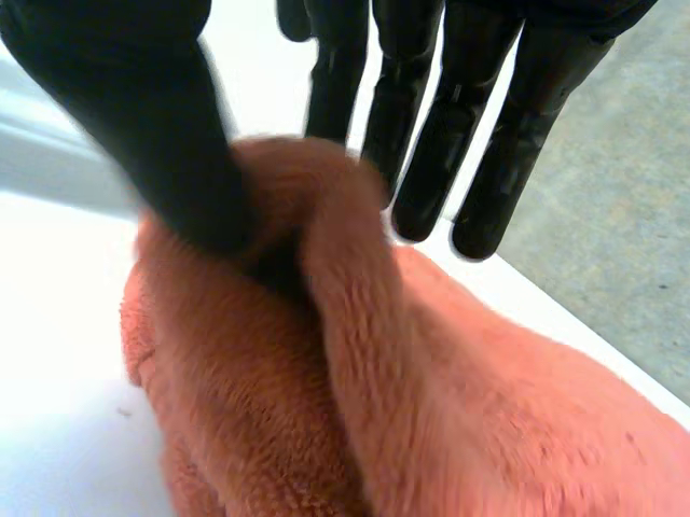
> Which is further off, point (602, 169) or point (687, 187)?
Point (602, 169)
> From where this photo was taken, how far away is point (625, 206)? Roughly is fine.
About 0.60 m
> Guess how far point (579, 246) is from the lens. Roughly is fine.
About 0.64 m
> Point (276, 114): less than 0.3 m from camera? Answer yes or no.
No
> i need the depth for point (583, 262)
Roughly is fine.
About 0.62 m
